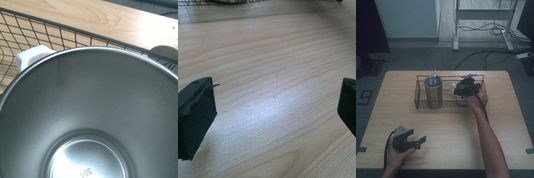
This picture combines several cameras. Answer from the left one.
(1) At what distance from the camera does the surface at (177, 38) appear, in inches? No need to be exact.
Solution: roughly 10 in
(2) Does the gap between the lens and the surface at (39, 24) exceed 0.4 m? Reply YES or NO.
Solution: NO
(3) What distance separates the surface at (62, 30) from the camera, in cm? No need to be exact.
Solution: roughly 24 cm
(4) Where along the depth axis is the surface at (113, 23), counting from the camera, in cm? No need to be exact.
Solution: roughly 25 cm
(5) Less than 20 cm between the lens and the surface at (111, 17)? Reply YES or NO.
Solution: NO
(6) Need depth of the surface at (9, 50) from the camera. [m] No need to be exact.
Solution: roughly 0.22 m
